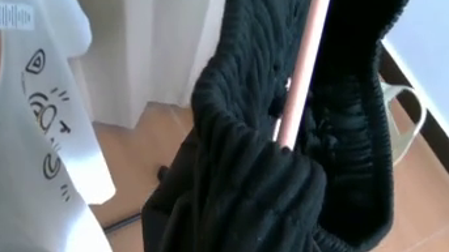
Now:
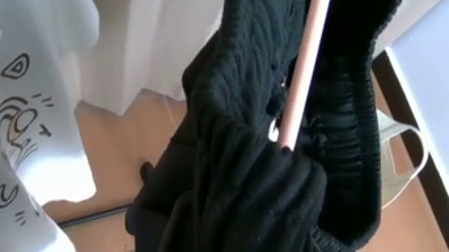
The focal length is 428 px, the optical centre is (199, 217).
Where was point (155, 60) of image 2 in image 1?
[155, 70]
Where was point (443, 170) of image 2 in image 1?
[445, 124]
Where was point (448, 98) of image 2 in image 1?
[439, 58]
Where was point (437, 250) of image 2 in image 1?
out of view
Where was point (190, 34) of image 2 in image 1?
[183, 38]
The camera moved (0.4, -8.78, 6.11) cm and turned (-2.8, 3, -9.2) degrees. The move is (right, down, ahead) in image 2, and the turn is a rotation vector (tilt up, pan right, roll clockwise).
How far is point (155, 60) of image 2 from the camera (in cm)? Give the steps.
Match in image 1: (155, 70)
Lens distortion: small
With the camera's turn undone = (155, 70) rotated by (2.8, -3, 9.2) degrees = (158, 38)
Shift in y = 38 − 60 = -22 px
Pixels from centre = 38 − 217 = -179 px
Depth = (focal length × move down − pixels from centre × move ahead) ÷ shift = (428 × (-8.78) − (-179) × 6.11) ÷ (-22) = (-3757.84 − (-1093.69)) ÷ (-22) = -2664.15 ÷ (-22) = 121.1 cm
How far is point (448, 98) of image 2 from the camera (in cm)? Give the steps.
Match in image 1: (439, 58)
Lens distortion: small
With the camera's turn undone = (439, 58) rotated by (2.8, -3, 9.2) degrees = (438, 77)
Shift in y = 77 − 98 = -21 px
Pixels from centre = 77 − 217 = -140 px
Depth = (focal length × move down − pixels from centre × move ahead) ÷ shift = (428 × (-8.78) − (-140) × 6.11) ÷ (-21) = (-3757.84 − (-855.4)) ÷ (-21) = -2902.44 ÷ (-21) = 138.2 cm
